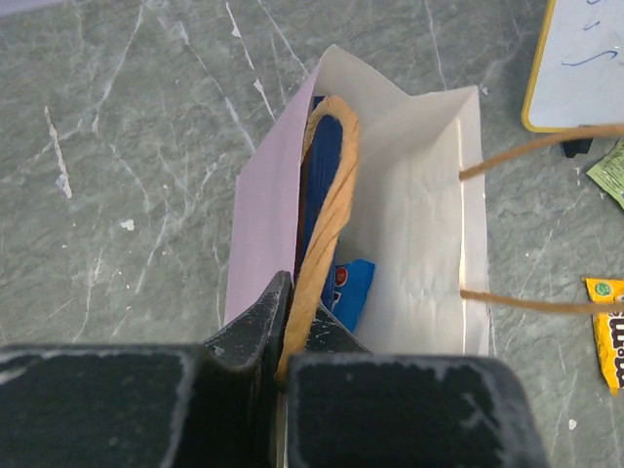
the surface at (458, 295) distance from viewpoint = 0.18 m
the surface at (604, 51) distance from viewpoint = 0.41 m
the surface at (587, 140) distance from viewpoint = 0.43 m
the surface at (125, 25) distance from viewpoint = 0.43 m
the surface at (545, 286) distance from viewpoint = 0.42 m
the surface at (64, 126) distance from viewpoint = 0.40 m
